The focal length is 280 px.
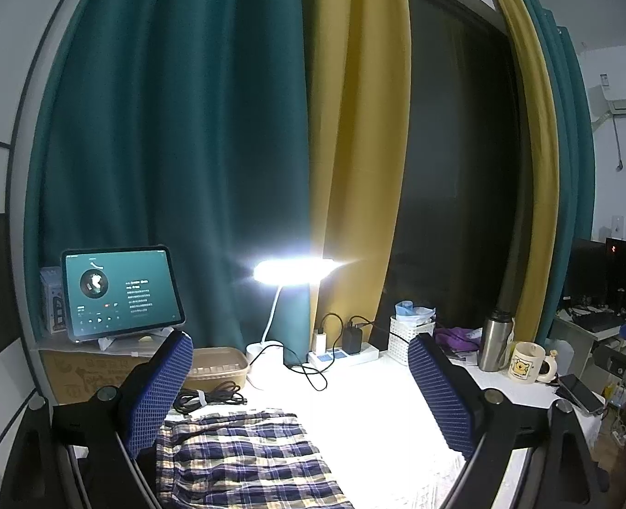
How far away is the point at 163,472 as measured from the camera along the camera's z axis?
0.821ft

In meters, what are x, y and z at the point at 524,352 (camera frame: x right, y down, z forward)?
(0.593, 0.268, 0.592)

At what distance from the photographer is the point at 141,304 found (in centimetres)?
47.3

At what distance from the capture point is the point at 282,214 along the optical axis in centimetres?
55.0

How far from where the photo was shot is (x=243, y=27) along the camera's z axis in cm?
46.5

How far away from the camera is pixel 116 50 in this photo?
1.339 ft

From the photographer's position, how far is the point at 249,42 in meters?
0.474

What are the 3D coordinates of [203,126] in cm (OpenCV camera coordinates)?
(-21.9, -25.9, 50.1)

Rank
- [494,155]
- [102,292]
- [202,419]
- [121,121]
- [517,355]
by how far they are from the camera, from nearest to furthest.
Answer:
[202,419] → [102,292] → [121,121] → [517,355] → [494,155]

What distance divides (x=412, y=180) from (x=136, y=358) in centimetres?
89.6

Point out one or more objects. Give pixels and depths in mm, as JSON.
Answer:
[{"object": "tablet", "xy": [121, 292], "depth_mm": 453}, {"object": "beige container", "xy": [218, 363], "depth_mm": 562}, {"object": "lit desk lamp", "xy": [294, 271], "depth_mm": 505}, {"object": "power strip", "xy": [342, 356], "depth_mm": 713}, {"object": "white textured table cover", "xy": [395, 451], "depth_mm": 396}]

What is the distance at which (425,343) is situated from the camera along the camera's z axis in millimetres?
99

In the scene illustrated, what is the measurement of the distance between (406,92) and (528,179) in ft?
2.144

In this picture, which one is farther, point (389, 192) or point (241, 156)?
point (389, 192)

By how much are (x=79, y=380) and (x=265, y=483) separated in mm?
387

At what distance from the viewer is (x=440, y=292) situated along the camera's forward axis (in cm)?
92.5

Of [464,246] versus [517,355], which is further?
[464,246]

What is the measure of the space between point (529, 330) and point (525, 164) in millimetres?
632
